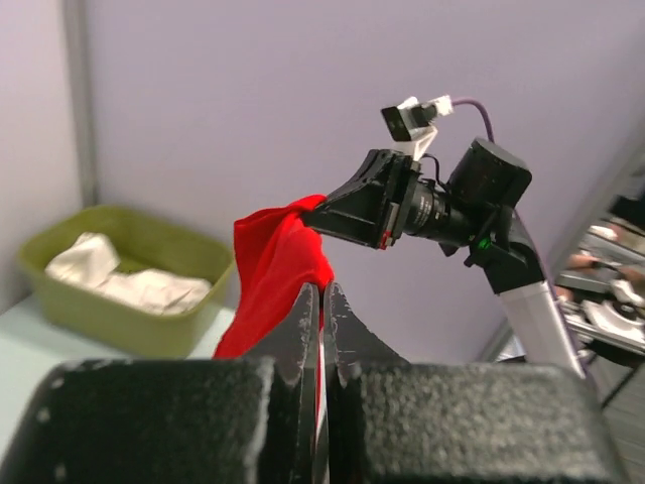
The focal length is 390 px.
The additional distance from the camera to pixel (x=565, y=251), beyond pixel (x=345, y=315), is 661 millimeters.
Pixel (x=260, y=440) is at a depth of 35 millimeters.
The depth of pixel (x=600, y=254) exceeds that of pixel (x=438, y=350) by 273 millimeters.
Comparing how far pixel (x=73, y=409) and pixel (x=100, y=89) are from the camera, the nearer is pixel (x=73, y=409).
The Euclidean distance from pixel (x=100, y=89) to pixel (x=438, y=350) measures 967 millimeters.
